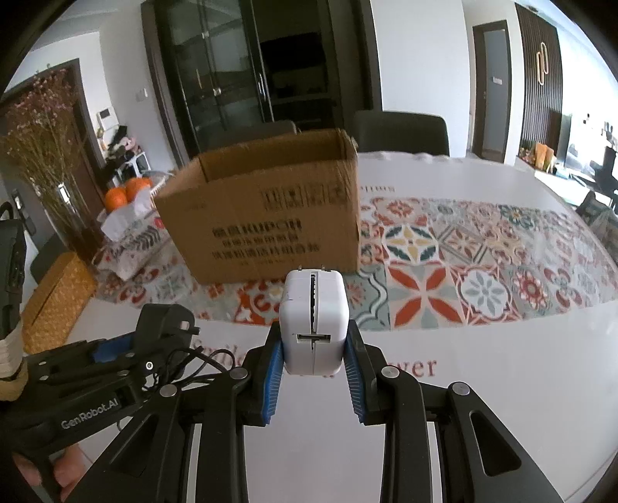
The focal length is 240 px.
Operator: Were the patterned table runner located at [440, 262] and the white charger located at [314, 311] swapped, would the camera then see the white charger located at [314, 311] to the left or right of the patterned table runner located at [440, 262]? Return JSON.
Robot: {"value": "right"}
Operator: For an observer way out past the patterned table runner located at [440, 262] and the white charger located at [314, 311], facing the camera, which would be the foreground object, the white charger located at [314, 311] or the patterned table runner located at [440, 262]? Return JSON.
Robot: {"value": "the patterned table runner"}
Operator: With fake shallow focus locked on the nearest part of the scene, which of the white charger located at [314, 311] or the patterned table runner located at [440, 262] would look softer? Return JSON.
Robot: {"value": "the patterned table runner"}
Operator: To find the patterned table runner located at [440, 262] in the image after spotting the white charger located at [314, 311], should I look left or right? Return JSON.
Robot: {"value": "right"}
